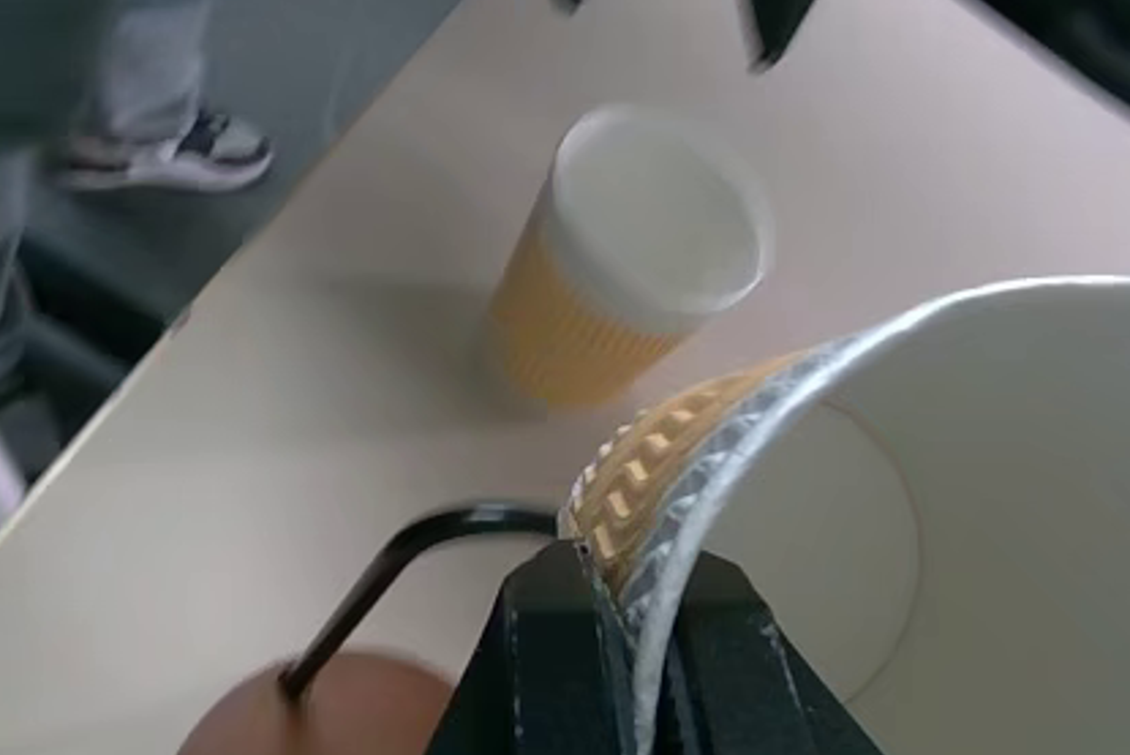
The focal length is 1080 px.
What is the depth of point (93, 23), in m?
0.728
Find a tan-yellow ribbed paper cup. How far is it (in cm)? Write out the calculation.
Pixel: (646, 238)
Endpoints: (577, 403), (696, 131)
Span in the image = sqrt((696 - 577)^2 + (403 - 131)^2) = 297 px
Physical span ≈ 9.6 cm
Distance from the camera = focal length * physical span / span in the image = 1080 * 9.6 / 297 = 34.9 cm
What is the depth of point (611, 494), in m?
0.097
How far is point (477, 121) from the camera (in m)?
0.428
